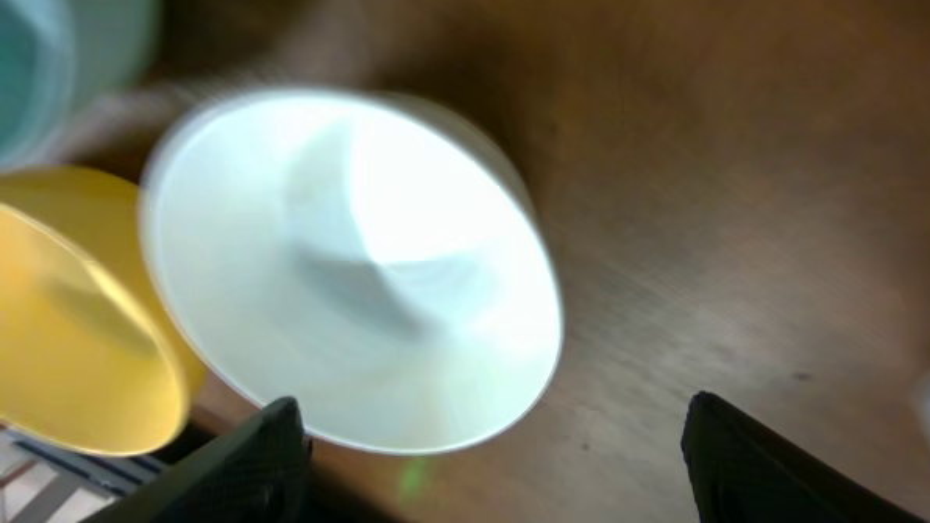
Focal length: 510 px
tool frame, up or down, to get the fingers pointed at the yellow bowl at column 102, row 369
down
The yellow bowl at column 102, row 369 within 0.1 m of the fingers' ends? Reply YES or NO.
NO
